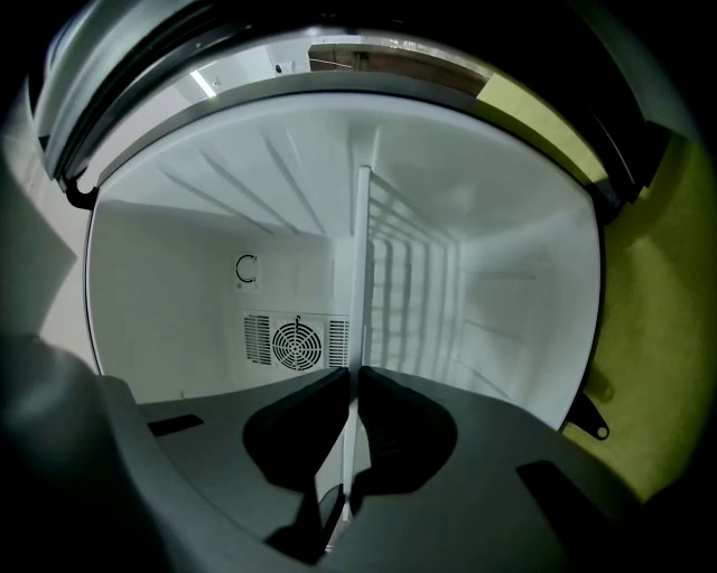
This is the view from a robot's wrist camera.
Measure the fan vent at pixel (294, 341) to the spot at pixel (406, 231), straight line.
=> Estimated: 9.0 inches.
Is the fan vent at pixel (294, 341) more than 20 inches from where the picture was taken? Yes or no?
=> no
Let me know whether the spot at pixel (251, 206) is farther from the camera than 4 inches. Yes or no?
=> yes
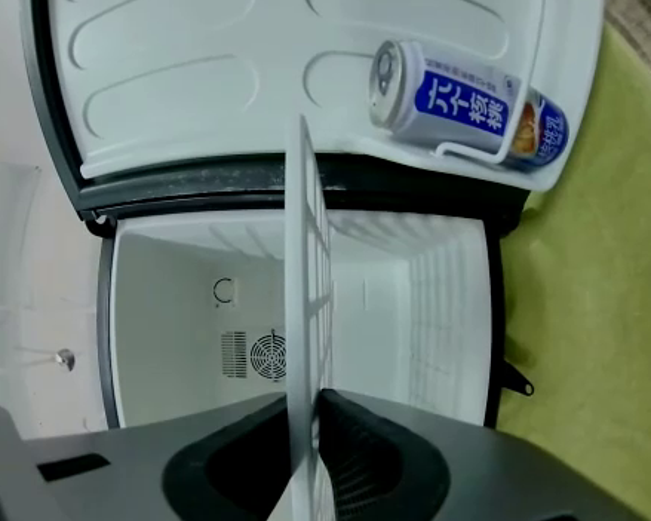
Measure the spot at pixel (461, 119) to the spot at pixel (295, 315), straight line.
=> Estimated: 5.0 inches.
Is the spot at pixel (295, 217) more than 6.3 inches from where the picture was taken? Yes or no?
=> no
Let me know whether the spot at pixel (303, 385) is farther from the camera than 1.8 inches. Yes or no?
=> yes
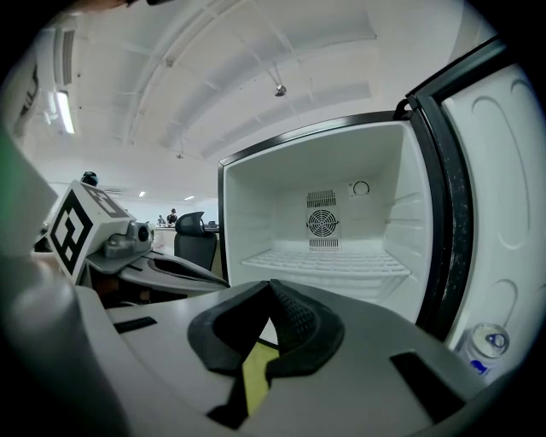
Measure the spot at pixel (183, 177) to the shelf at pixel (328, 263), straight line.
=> Estimated: 178.9 inches.
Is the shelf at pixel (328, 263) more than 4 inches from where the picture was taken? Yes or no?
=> yes
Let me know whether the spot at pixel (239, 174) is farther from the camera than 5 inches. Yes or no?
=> yes
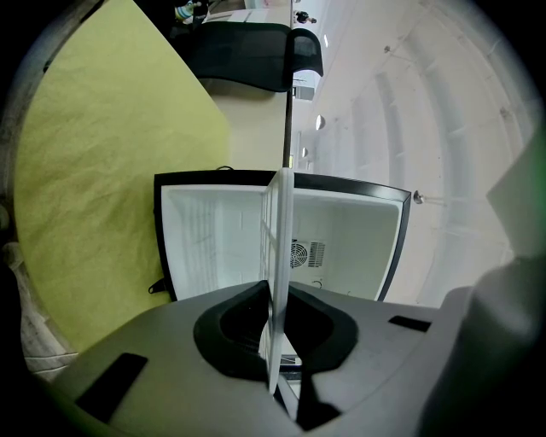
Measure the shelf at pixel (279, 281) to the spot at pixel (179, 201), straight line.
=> Estimated: 9.3 inches.
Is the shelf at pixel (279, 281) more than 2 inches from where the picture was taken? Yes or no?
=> yes
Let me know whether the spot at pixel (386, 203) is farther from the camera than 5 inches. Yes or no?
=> yes
